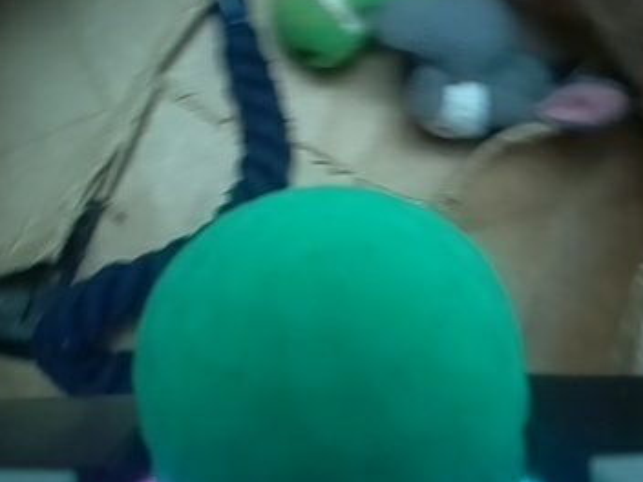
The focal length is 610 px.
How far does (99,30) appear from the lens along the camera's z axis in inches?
7.84

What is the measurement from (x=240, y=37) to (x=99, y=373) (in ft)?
0.385

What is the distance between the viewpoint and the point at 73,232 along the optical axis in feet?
0.636

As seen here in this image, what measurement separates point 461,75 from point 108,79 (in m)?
0.116

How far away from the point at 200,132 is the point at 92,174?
3.8 cm

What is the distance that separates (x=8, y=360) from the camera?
0.193 metres

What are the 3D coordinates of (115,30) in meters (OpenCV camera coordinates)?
(-0.070, -0.072, 0.200)

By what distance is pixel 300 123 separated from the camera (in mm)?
209

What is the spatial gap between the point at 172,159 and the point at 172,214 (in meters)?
0.019

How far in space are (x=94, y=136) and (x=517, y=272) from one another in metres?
0.157

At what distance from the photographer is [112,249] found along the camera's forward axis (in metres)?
0.199

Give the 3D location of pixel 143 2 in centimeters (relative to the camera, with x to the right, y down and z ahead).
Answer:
(-6.1, -8.1, 20.0)

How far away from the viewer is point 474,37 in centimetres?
17.5

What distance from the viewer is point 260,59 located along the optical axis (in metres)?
0.197

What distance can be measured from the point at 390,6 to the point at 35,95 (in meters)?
0.121

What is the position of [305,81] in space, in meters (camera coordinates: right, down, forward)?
(-0.005, -0.056, 0.208)

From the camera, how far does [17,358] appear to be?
19.3cm

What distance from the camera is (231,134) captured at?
0.671 feet
